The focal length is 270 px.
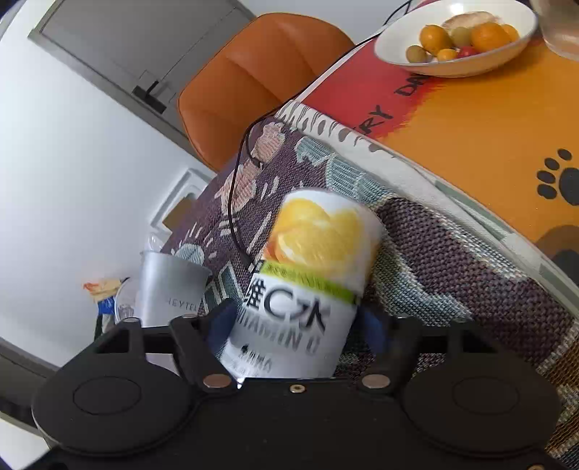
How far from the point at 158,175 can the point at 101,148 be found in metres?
0.411

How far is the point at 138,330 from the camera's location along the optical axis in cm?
7.9

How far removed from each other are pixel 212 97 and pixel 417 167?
1.850 ft

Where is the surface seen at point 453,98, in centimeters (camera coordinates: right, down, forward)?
(13.9, -12.7, 18.7)

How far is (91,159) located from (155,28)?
828 mm

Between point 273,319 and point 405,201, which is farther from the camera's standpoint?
point 405,201

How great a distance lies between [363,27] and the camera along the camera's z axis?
2.353ft

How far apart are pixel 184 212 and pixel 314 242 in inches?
63.15

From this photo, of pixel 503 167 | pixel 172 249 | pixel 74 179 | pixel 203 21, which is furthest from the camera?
pixel 74 179

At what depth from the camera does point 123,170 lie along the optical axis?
1.316 m

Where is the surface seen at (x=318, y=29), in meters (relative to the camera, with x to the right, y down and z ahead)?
(0.048, -0.495, 0.489)

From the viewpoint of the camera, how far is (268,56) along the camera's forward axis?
55.4cm

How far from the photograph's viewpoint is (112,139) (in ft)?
3.924

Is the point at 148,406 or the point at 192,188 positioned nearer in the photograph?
the point at 148,406

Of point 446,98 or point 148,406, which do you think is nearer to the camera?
point 148,406

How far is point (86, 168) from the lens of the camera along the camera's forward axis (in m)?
1.201

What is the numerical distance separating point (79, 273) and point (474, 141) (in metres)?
2.173

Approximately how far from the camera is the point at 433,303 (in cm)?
12.3

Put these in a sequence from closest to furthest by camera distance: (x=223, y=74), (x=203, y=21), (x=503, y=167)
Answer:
(x=503, y=167) < (x=223, y=74) < (x=203, y=21)

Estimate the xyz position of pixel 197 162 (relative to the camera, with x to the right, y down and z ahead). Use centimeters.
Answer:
(-59.2, -46.0, 147.8)

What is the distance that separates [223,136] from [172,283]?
438 mm

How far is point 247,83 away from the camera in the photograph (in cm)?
58.1

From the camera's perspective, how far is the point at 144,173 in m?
1.383
